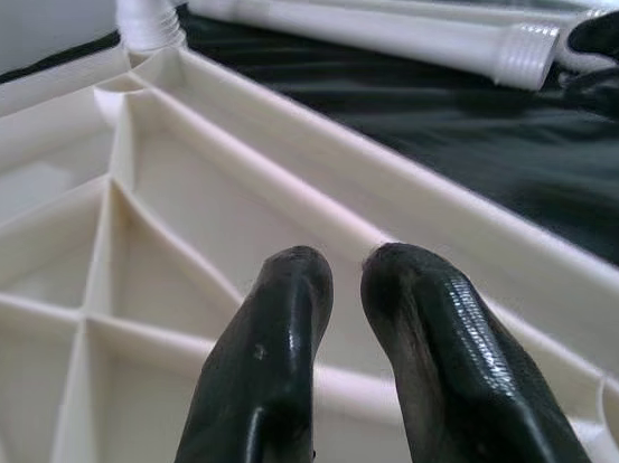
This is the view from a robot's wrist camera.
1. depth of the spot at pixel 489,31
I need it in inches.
14.6 in
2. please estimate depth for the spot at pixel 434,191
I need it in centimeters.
25.4 cm
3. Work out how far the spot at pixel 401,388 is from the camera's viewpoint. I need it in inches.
3.1 in
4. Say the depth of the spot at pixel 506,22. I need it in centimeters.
40.5 cm
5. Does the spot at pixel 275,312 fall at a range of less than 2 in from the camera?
no
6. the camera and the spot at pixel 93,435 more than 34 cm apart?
no
